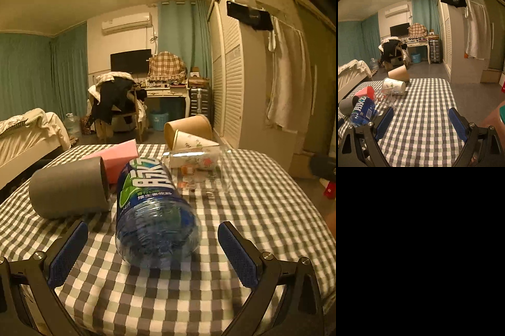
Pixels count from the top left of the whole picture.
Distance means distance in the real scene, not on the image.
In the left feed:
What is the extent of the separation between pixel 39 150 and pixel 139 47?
238.0cm

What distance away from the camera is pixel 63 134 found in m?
1.316

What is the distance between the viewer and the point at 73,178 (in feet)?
0.513

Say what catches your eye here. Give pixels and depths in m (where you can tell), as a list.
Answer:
- clear glass cup (199, 170)
- checked table (248, 206): 0.207 m
- wardrobe (225, 77): 1.630 m
- blue plastic bottle (155, 214): 0.109 m
- brown paper cup (189, 128): 0.328 m
- grey cup (67, 188): 0.153 m

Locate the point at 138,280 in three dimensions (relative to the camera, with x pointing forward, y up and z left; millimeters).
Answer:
(114, -100, 24)

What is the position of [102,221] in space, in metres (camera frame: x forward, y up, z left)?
(0.180, -0.066, 0.082)

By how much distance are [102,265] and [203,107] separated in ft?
7.805

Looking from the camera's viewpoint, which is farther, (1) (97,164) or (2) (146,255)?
(1) (97,164)

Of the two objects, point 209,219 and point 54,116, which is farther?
point 54,116

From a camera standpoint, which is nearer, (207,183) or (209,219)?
(209,219)

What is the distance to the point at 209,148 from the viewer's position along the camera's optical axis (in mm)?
254

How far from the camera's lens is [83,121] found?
2.526 meters

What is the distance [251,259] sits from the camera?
63mm

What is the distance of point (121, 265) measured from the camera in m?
0.127

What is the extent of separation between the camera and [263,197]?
22.6cm

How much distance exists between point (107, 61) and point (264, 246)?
328.3cm

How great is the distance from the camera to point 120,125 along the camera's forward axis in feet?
7.896

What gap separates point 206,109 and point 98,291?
2420mm
